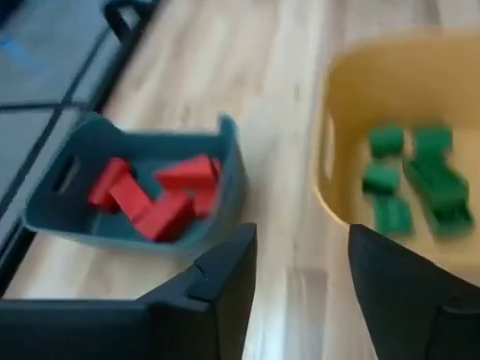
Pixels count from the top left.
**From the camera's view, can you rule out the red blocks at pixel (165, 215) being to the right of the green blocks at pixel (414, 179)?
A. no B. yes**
B

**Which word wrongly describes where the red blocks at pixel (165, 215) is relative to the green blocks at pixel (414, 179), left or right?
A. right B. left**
A

